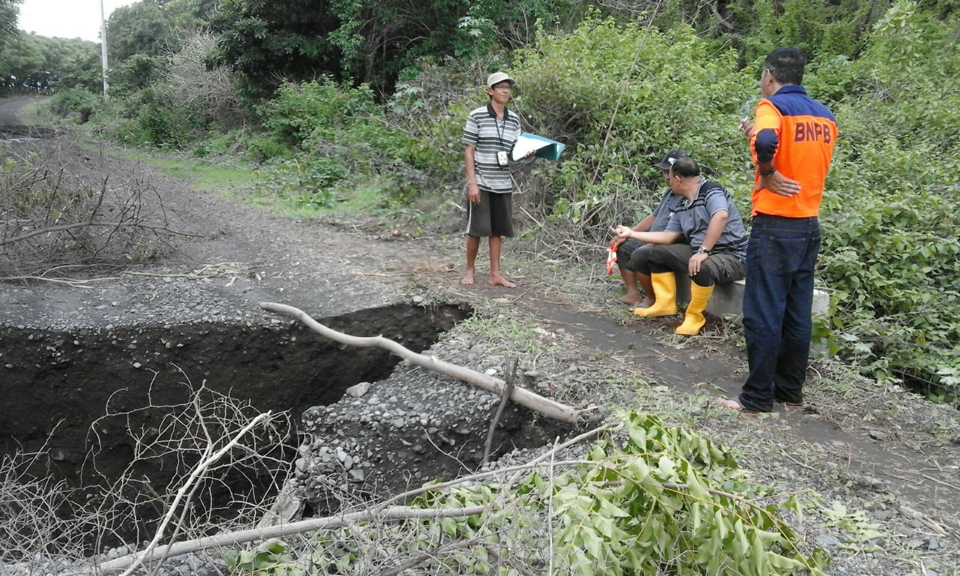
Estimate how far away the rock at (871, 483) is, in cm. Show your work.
Opposite edges: (857, 480), (886, 487)
Actual span ≈ 13.3 cm
Apparent span = √((886 - 857)² + (487 - 480)²) = 30 px
Focal length ≈ 700 px
Distance from the camera = focal length × actual span / apparent span = 700 × 13.3 / 30 = 310.3 cm
